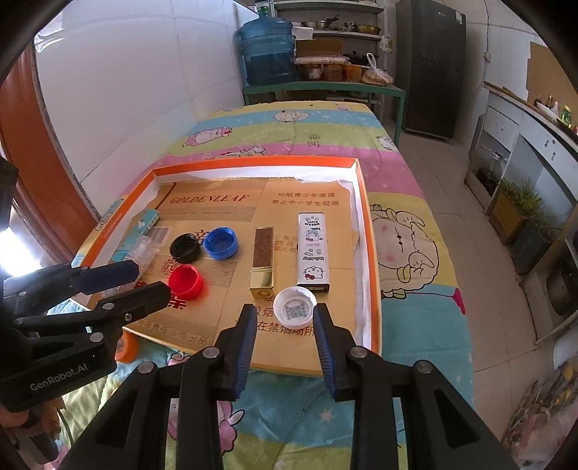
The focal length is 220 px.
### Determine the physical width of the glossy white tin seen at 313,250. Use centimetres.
2.5

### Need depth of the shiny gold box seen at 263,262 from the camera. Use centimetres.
17.0

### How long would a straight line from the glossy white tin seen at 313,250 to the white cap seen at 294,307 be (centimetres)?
5.1

